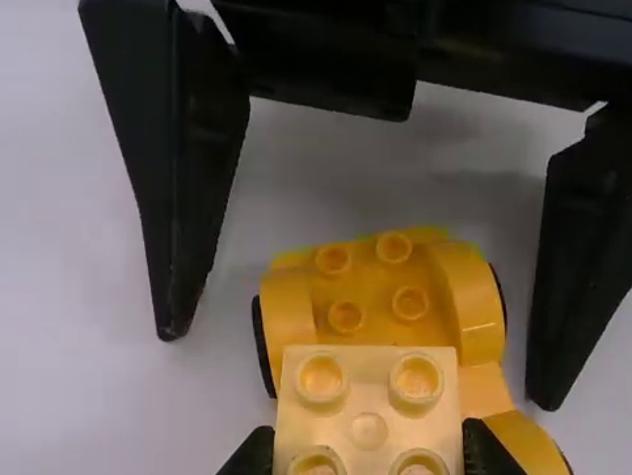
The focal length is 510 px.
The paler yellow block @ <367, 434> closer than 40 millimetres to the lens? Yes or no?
no
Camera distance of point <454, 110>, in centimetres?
around 19.0 centimetres
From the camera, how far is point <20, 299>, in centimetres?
around 15.9 centimetres
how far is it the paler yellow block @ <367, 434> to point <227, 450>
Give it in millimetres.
around 60 millimetres
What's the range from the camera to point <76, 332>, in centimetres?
around 15.2 centimetres
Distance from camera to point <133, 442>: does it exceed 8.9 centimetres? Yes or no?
yes
